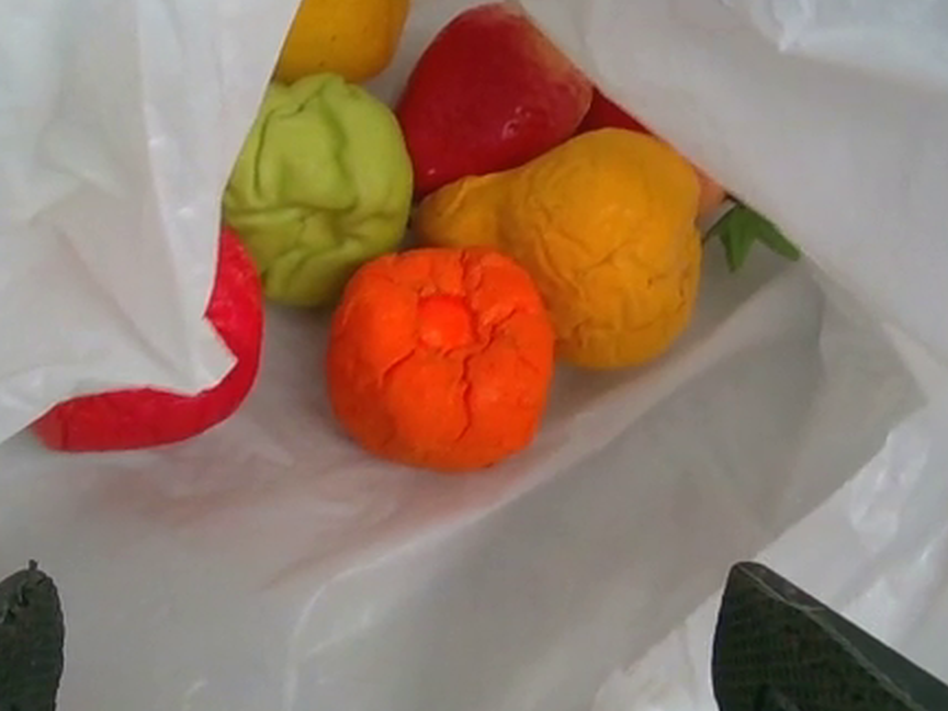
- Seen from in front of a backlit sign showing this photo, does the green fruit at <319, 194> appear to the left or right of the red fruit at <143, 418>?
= right
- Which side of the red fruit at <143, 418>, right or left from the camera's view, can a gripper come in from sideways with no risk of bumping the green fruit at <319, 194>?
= left
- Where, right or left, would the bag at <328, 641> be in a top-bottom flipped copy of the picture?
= left
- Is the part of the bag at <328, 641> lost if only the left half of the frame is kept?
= no
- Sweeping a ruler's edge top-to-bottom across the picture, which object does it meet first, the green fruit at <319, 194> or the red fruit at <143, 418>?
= the green fruit
